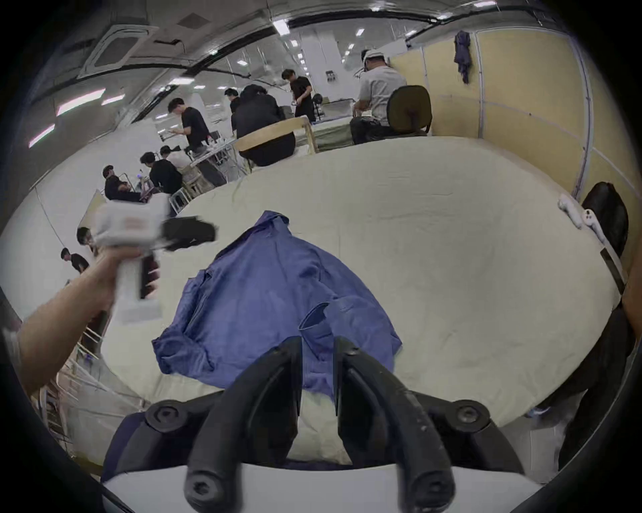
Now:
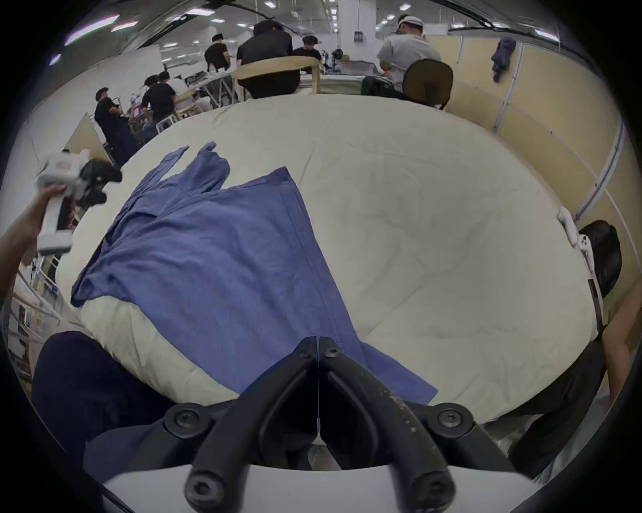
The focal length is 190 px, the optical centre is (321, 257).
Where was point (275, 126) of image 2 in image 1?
[294, 202]
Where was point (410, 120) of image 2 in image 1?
[407, 160]
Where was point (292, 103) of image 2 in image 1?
[299, 169]
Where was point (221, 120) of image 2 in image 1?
[239, 198]
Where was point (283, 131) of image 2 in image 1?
[303, 207]
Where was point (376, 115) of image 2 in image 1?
[377, 165]
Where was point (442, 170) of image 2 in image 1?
[448, 212]
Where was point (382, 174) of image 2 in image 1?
[400, 237]
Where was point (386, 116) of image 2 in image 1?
[386, 164]
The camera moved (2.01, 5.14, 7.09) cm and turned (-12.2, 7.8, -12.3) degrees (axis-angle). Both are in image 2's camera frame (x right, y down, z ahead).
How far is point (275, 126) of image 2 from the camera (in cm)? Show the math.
Match in image 1: (294, 202)
Lens distortion: too large to triangulate
Estimated depth ≈ 42.4 cm
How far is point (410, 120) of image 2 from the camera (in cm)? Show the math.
Match in image 1: (407, 160)
Lens distortion: too large to triangulate
Estimated depth ≈ 47.7 cm
